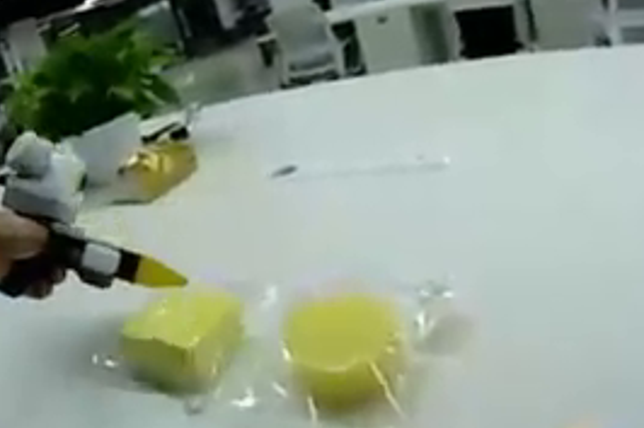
With y pointing up, when moving the mouse from the potted plant to the round yellow silicone block located at (x=347, y=351), is the vertical offset negative or positive?
Negative.
Which side of the round yellow silicone block located at (x=347, y=351), right or left from the camera's view, is farther from the potted plant for a hand to reach in?
Right.
Which of the potted plant or the round yellow silicone block located at (x=347, y=351) sits with a smaller gap to the image's lower border?
The round yellow silicone block.
Relative to the potted plant, does the round yellow silicone block located at (x=347, y=351) belong to the background or the foreground of the shot?
The foreground.
If I nudge the round yellow silicone block located at (x=347, y=351) closer to the square yellow block located at (x=180, y=339), which way does it travel in the photo, left or right?
Left.
Would a depth camera at this viewpoint give the potted plant a lesser depth reading than the square yellow block located at (x=180, y=339)?
No.
